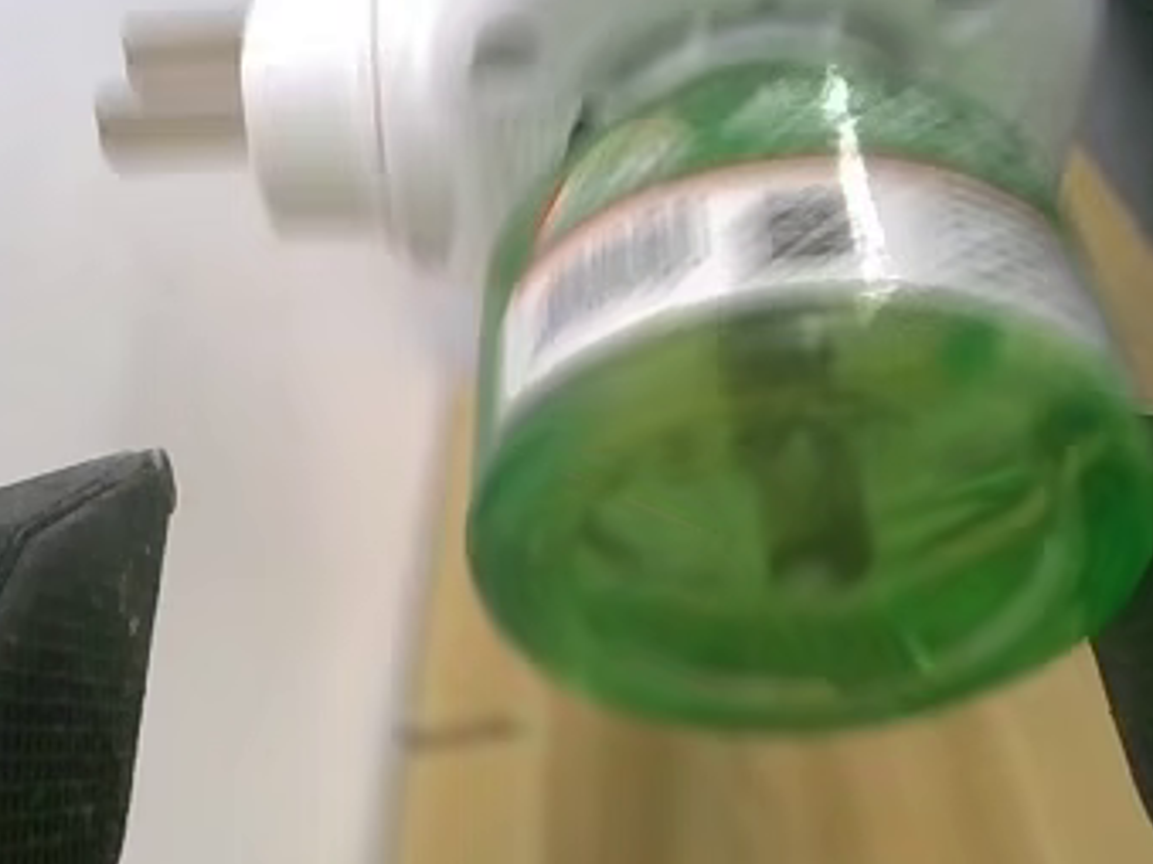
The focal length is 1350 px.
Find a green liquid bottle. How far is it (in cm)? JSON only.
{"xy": [722, 290], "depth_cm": 8.0}
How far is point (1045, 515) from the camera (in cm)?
8.4
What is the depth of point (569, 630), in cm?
9.2
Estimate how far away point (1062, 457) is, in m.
0.082
